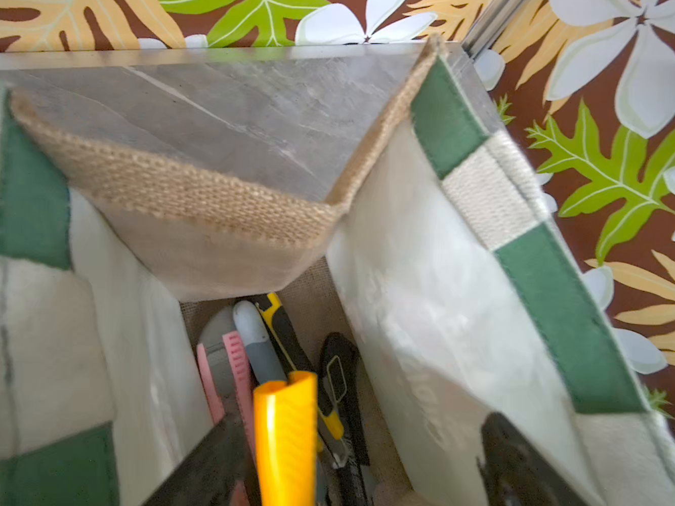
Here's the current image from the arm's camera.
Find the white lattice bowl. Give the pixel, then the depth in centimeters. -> Not in this picture.
